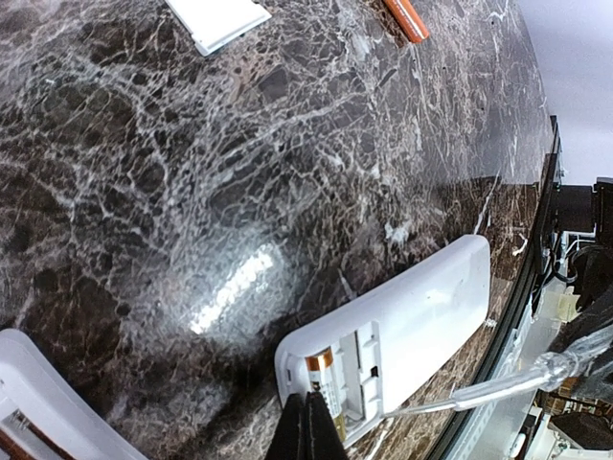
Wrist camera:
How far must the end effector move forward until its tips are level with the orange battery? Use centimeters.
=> 9.2 centimeters
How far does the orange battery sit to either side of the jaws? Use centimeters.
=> 4.9 centimeters right
